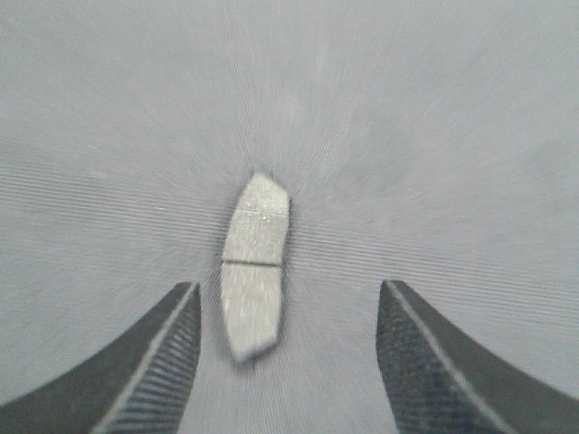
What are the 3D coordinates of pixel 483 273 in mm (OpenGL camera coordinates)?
(120, -44, -279)

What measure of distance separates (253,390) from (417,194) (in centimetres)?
15.7

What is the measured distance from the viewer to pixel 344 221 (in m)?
0.286

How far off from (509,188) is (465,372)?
0.835 ft

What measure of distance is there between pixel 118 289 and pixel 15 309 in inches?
2.26

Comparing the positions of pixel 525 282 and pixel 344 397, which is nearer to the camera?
pixel 344 397

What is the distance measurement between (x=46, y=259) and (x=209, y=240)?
0.096 m

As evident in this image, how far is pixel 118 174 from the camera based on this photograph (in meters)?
0.289

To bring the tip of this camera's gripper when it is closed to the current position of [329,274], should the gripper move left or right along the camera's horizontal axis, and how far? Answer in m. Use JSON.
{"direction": "right", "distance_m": 0.025}

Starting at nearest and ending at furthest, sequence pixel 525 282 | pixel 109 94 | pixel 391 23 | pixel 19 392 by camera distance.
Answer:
1. pixel 19 392
2. pixel 525 282
3. pixel 109 94
4. pixel 391 23

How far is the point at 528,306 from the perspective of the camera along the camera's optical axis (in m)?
0.273

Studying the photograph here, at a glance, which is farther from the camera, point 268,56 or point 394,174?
point 268,56

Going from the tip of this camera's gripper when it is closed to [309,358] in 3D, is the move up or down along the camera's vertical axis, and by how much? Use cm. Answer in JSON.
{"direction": "down", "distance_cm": 5.9}

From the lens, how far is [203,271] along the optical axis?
0.885 feet

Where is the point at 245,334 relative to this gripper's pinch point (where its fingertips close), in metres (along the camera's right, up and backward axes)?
(-0.025, -0.046, -0.138)

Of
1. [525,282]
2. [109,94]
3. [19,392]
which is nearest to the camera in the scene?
[19,392]

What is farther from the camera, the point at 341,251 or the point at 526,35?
the point at 526,35

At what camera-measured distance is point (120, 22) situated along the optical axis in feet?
1.080

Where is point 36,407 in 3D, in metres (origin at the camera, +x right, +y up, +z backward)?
(-0.036, -0.029, -0.064)

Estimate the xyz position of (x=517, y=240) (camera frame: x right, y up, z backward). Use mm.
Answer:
(145, -24, -287)

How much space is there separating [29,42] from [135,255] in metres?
0.177

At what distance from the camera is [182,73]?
1.042ft

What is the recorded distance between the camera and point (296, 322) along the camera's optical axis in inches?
10.34

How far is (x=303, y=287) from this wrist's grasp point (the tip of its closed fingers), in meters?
0.151

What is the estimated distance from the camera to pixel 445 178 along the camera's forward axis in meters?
0.300

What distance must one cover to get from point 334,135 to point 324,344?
137mm

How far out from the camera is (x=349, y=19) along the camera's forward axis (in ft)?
1.118
